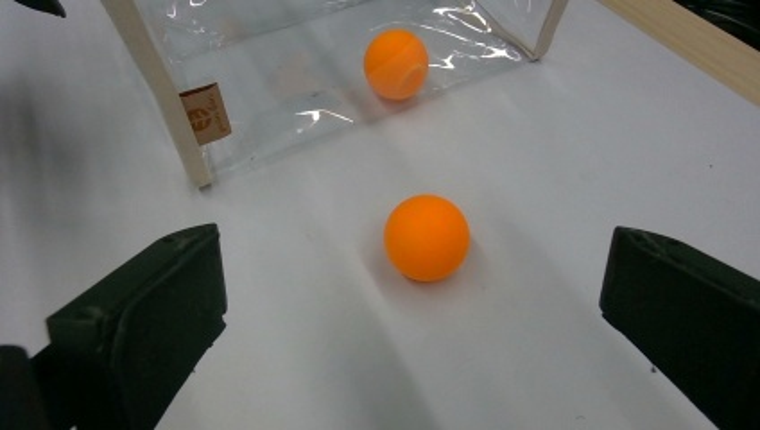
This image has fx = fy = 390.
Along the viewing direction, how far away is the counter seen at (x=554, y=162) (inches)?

9.1 in.

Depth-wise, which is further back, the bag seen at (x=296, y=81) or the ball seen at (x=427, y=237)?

The bag.

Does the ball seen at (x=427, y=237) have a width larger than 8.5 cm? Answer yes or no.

No.

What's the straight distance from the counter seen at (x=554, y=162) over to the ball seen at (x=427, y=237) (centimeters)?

11.4 cm.

